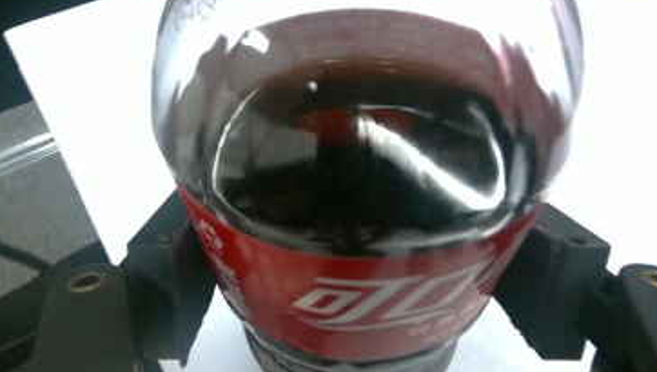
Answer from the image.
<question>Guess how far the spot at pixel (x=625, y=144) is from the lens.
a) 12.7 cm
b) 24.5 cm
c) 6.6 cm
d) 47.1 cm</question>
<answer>b</answer>
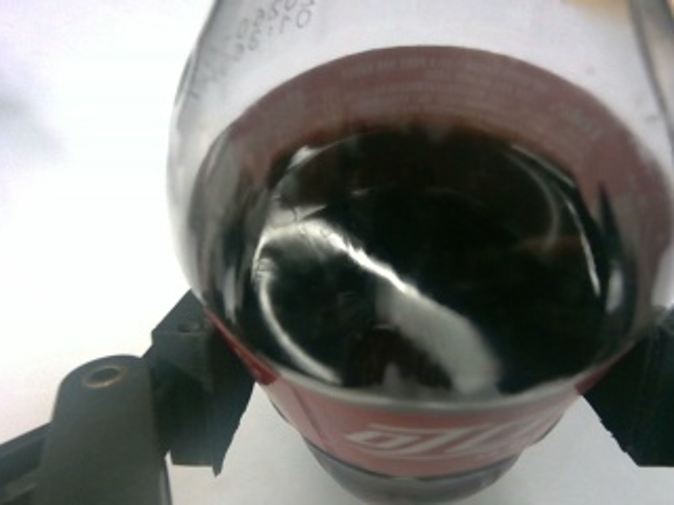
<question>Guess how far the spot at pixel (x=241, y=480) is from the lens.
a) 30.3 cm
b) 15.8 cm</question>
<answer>b</answer>
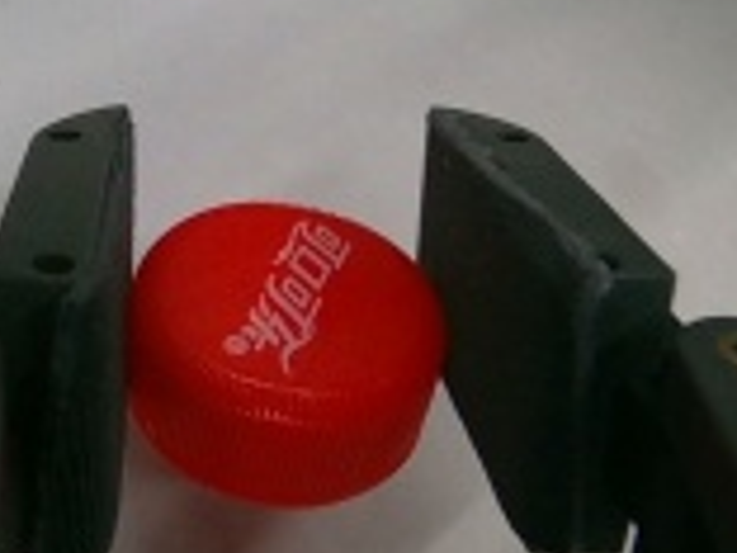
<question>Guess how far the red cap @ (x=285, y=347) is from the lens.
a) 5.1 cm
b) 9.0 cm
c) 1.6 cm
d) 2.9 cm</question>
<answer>b</answer>
